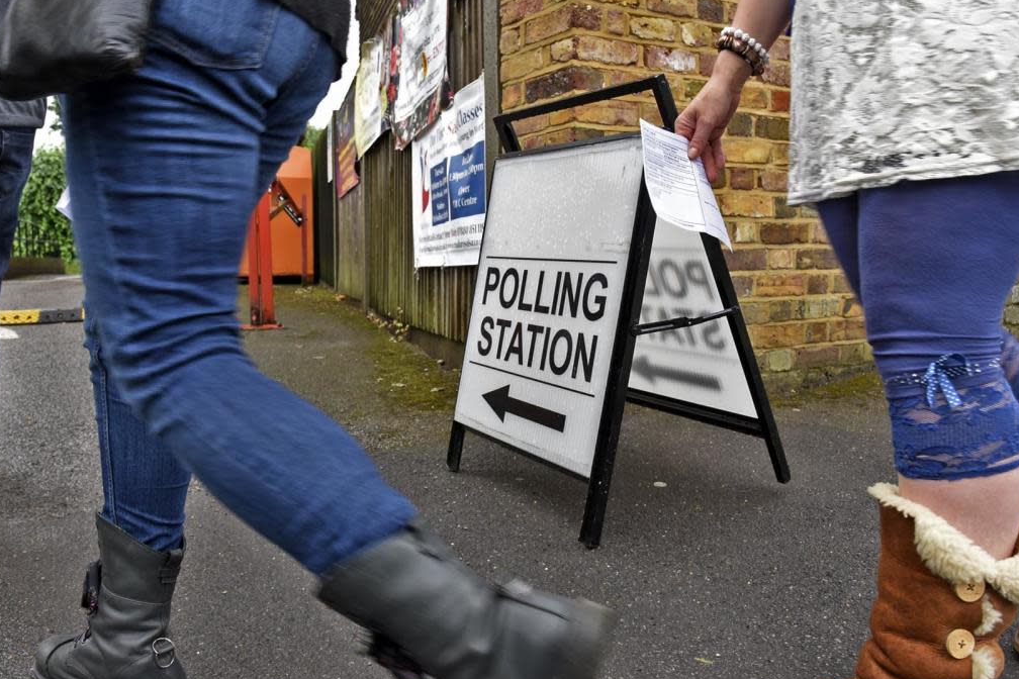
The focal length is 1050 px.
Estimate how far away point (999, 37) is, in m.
1.33
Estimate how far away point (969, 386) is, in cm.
139.4
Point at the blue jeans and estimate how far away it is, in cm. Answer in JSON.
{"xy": [190, 255], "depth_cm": 128.0}
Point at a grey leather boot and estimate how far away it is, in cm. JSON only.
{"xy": [123, 637], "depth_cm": 164.6}
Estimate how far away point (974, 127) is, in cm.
133.8
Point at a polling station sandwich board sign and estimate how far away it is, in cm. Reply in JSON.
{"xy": [596, 312], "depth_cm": 240.2}
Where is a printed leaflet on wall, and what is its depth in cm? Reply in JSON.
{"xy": [450, 183], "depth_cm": 407.0}
